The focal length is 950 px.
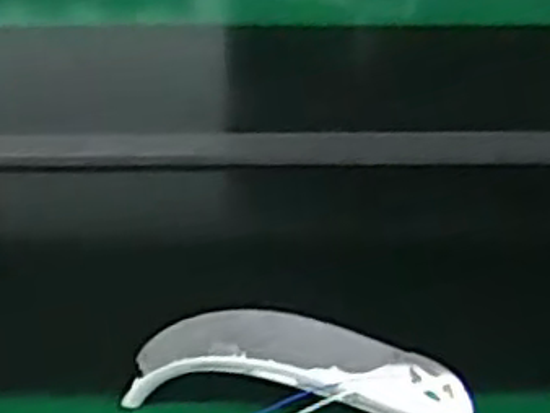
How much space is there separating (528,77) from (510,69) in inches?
1.48

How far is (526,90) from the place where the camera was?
76.38 inches

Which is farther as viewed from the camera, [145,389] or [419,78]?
[419,78]

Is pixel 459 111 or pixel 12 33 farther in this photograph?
pixel 459 111

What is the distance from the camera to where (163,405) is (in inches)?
22.77

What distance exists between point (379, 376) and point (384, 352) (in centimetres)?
2.9

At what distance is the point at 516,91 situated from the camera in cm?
195.0

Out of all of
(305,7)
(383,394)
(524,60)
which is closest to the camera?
(383,394)

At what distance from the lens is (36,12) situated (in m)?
1.216

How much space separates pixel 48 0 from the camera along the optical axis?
1.210 metres

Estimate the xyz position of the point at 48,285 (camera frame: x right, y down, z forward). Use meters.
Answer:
(-0.305, 0.106, 1.273)

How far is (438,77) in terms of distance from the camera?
6.537ft

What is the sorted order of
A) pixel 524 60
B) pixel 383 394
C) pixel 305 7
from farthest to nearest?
1. pixel 524 60
2. pixel 305 7
3. pixel 383 394

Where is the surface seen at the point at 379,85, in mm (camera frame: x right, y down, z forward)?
(222, -258, 2033)

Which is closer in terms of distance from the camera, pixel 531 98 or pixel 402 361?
pixel 402 361

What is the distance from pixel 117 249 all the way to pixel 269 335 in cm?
75.1

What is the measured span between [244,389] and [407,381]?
93 mm

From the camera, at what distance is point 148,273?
51.78 inches

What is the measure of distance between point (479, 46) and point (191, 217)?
2.911 ft

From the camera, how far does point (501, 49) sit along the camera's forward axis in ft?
6.281

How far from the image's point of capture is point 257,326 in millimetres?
592

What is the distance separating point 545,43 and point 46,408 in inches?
60.92

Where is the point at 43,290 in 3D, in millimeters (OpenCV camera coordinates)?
(-309, 112, 1266)
